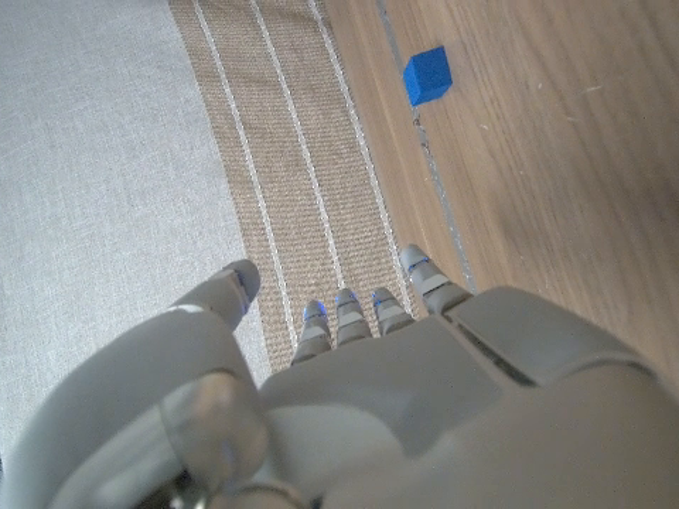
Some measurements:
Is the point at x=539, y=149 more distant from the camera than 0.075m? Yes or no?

yes

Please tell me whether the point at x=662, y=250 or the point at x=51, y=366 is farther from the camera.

the point at x=51, y=366

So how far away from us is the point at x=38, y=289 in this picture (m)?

around 0.602m

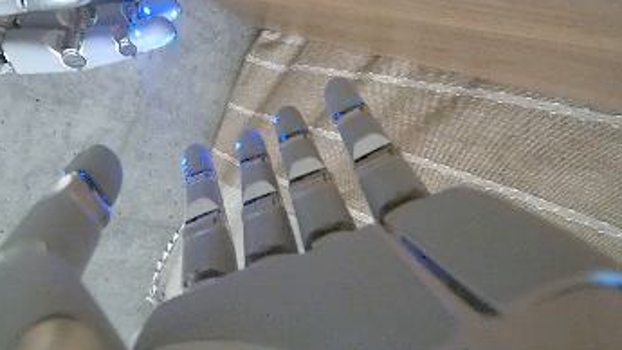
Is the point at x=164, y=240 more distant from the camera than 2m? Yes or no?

no

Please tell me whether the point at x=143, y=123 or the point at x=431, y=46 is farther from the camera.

the point at x=143, y=123

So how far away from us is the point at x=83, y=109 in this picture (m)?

around 0.722m

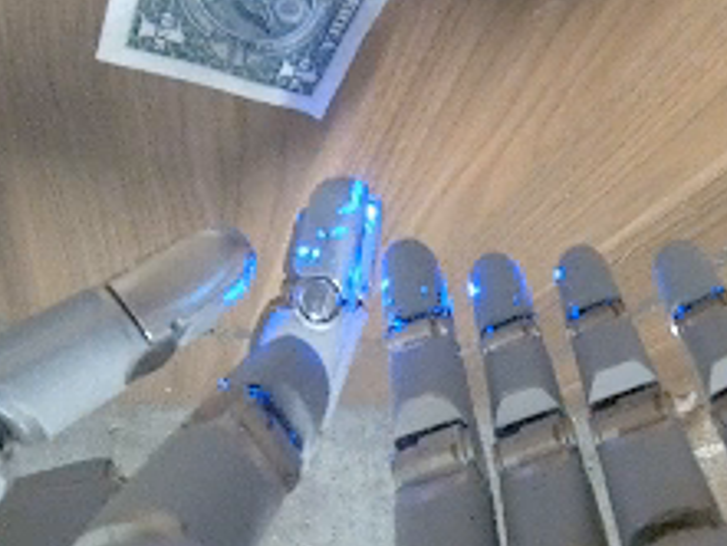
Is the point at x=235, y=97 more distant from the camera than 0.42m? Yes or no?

no

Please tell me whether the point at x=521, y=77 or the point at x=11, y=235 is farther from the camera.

the point at x=11, y=235

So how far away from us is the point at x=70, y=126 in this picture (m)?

around 0.319m

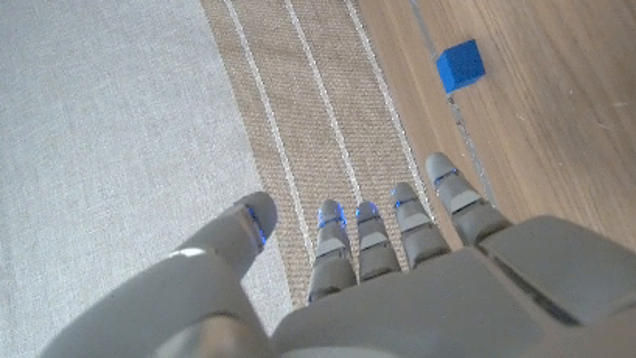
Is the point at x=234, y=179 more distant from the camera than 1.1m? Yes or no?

no

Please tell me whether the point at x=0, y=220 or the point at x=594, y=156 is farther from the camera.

the point at x=0, y=220

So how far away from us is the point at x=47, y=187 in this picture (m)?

around 0.723m

